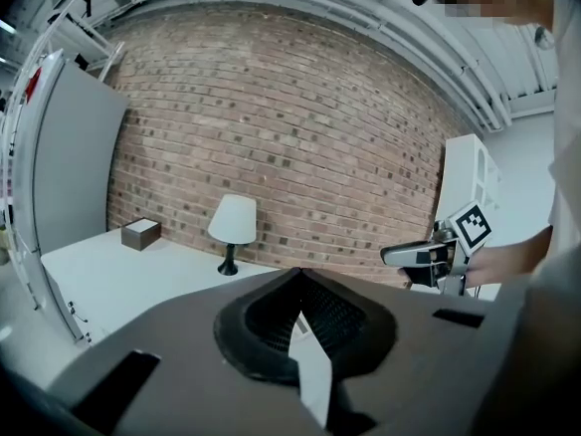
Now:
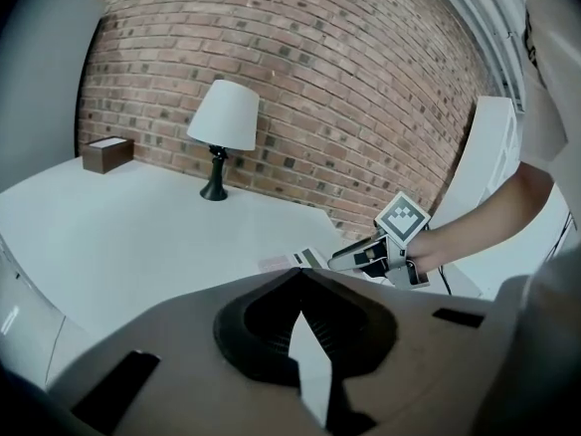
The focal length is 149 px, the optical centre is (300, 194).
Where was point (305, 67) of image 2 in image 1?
[288, 169]
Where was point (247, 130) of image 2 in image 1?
[249, 229]
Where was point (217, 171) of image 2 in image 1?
[229, 255]
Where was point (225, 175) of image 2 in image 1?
[235, 253]
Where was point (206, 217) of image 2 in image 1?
hidden
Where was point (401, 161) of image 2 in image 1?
[378, 223]
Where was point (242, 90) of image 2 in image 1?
[244, 200]
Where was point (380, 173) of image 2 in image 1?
[360, 237]
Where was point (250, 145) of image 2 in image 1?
[252, 239]
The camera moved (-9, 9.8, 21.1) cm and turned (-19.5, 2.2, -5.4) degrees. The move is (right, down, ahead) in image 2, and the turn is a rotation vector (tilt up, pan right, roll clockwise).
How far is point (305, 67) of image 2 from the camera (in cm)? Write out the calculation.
Same point in image 1: (288, 169)
Lens distortion: too large to triangulate
Estimated depth: about 47.0 cm
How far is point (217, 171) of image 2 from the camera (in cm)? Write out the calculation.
Same point in image 1: (229, 255)
Lens distortion: too large to triangulate
Estimated depth: about 45.9 cm
